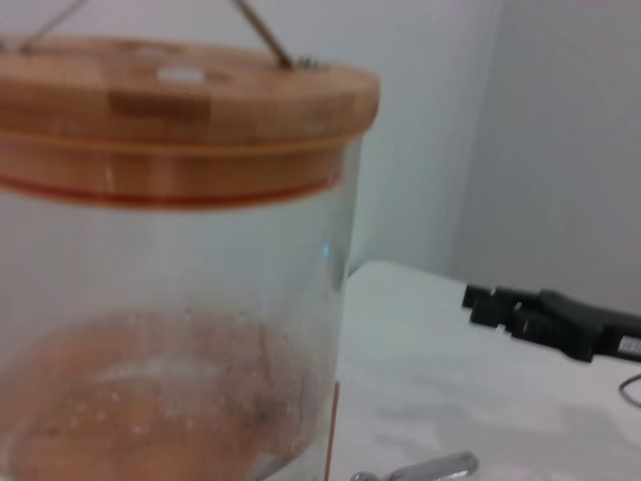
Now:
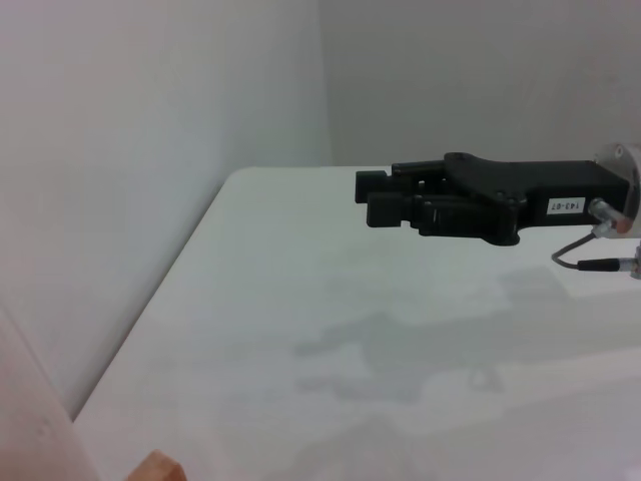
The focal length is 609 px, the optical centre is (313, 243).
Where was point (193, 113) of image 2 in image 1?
[358, 205]
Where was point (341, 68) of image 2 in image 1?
[473, 218]
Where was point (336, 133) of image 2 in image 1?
[451, 272]
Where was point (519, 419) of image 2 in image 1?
out of view
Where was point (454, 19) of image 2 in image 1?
[586, 205]
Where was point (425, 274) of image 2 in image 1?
[516, 380]
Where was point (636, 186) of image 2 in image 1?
out of view
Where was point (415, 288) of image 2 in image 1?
[505, 387]
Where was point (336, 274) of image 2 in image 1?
[439, 356]
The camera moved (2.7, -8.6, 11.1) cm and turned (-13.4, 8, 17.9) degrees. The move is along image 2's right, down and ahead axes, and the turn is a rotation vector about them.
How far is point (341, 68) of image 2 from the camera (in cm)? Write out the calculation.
In image 1: (473, 218)
Lens distortion: small
With the camera's turn undone = (473, 218) rotated by (13.4, -8, -17.9) degrees = (353, 39)
Disparity in y = 39 − 68 = -29 px
Pixels from centre = 39 − 243 = -204 px
Depth = (focal length × move down − pixels from centre × move ahead) / disparity = (609 × (-8.6) − (-204) × 11.1) / (-29) = (-5237.4 − (-2264.4)) / (-29) = -2973 / (-29) = 102.5 cm
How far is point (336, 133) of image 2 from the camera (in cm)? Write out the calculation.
In image 1: (451, 272)
Lens distortion: small
With the camera's turn undone = (451, 272) rotated by (13.4, -8, -17.9) degrees = (347, 100)
Disparity in y = 100 − 133 = -33 px
Pixels from centre = 100 − 243 = -143 px
Depth = (focal length × move down − pixels from centre × move ahead) / disparity = (609 × (-8.6) − (-143) × 11.1) / (-33) = (-5237.4 − (-1587.3)) / (-33) = -3650.1 / (-33) = 110.6 cm
